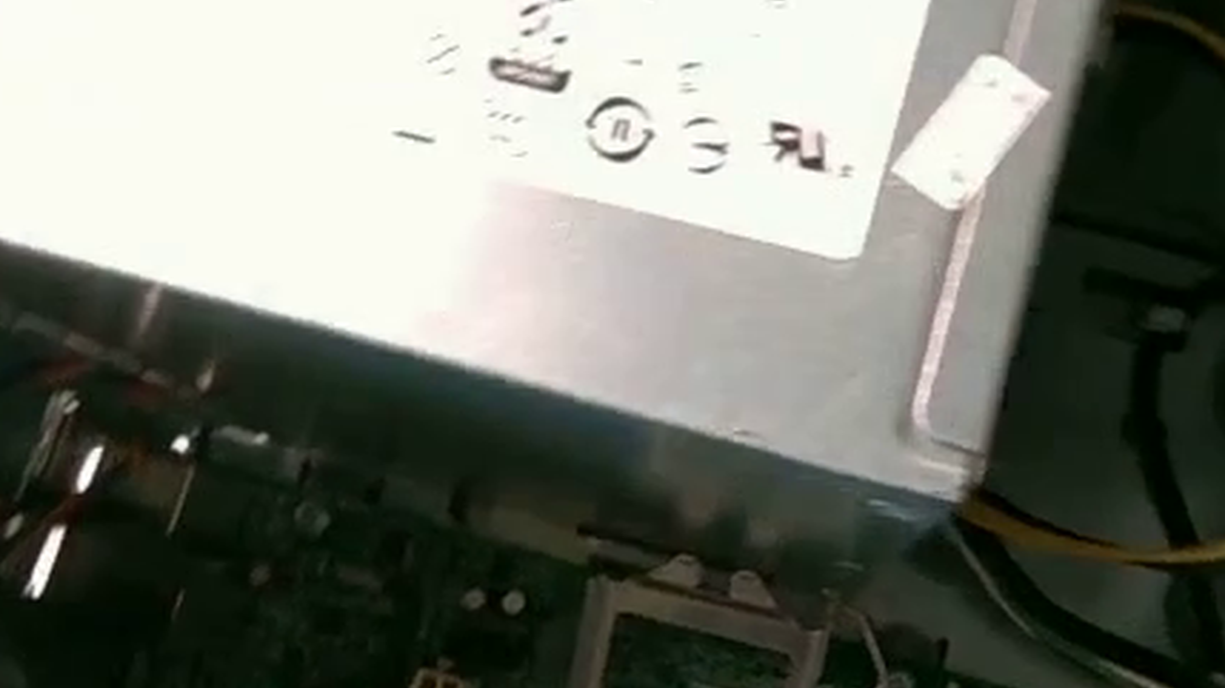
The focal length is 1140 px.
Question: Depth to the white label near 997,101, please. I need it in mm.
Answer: 108

